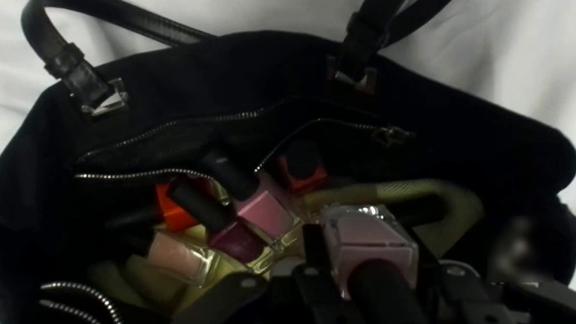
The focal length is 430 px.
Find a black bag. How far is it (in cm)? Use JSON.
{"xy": [121, 126], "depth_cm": 23.0}
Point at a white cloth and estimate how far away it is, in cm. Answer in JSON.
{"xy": [537, 42], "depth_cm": 27.0}
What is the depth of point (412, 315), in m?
0.112
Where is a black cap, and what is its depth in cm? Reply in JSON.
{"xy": [238, 180], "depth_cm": 24.2}
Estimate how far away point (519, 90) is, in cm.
28.3
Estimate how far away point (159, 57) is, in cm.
21.1
